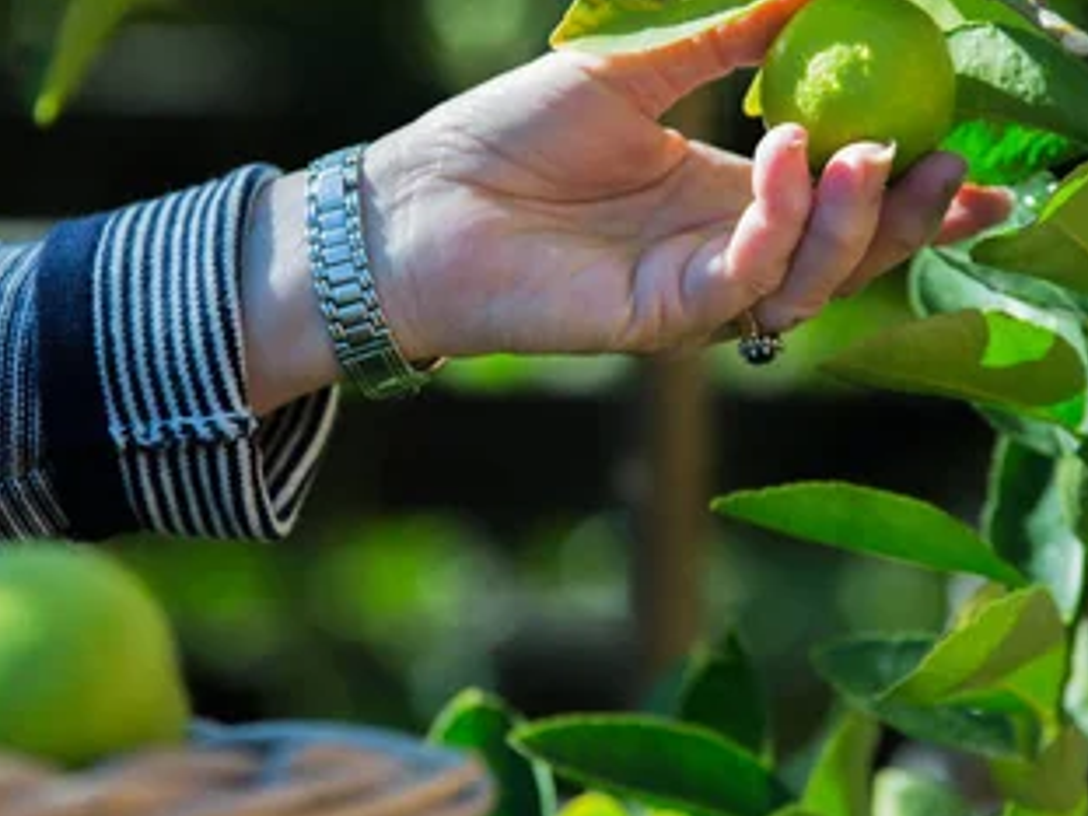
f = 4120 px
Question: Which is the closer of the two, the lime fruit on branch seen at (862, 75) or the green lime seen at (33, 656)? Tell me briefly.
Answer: the green lime

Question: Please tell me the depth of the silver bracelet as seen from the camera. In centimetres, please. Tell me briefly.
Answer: The depth is 105.5 cm.

